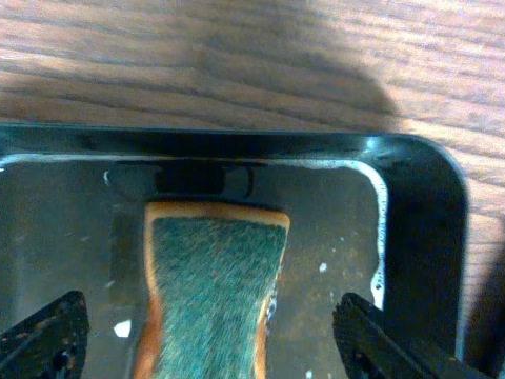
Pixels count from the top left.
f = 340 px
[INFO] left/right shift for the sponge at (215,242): 0.2 cm to the right.
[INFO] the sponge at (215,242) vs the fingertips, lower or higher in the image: Higher.
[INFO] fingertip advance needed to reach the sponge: 2.5 cm.
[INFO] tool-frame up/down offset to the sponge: 0.6 cm up.
